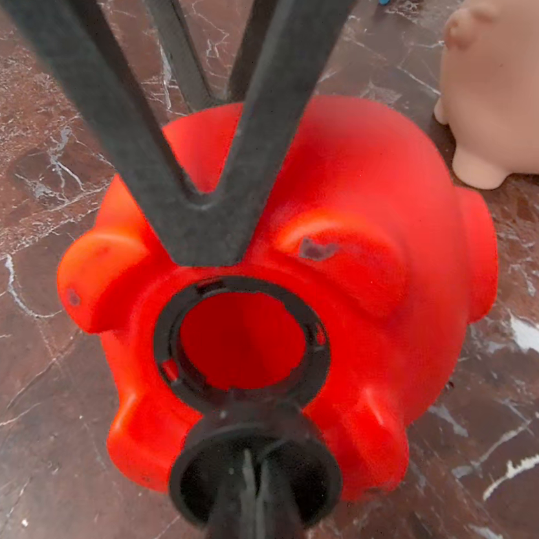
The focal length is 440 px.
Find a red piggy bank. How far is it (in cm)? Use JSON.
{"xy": [356, 290], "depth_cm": 9.0}
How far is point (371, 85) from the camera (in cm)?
29.8
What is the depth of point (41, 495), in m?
0.15
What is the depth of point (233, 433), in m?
0.09
